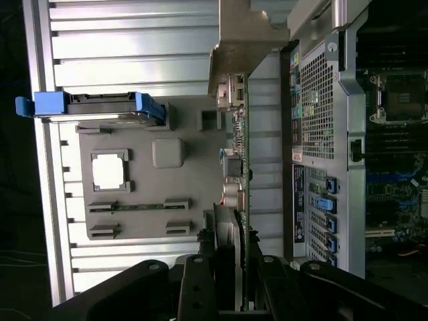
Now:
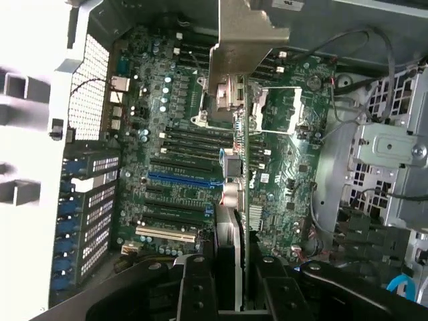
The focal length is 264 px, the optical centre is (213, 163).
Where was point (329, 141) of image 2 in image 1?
out of view
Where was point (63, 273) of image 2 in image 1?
hidden
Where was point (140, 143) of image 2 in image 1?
hidden
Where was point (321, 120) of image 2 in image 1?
out of view
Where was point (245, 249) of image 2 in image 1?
on the gripper
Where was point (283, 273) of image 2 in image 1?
on the gripper
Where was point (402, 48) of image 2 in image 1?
out of view
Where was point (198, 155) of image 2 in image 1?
[381, 151]
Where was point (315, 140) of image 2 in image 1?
out of view
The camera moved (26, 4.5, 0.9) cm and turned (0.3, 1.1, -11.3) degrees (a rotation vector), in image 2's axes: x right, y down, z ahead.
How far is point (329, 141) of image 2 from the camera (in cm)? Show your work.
Same point in image 1: out of view, so can't triangulate
Depth ≈ 39.4 cm
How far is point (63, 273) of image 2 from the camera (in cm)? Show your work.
Same point in image 1: hidden, so can't triangulate
Depth ≈ 27.8 cm
